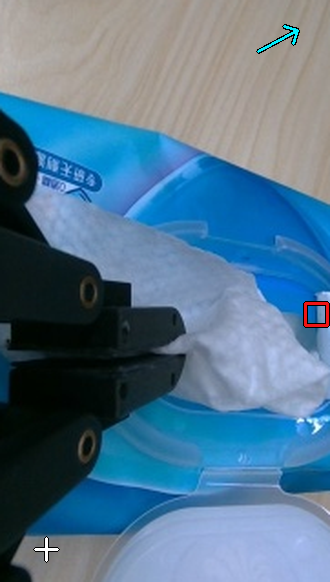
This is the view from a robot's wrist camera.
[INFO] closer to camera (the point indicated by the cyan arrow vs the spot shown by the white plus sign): The spot shown by the white plus sign
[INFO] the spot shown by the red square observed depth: 13.7 cm
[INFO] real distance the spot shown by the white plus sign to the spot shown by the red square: 13.8 cm
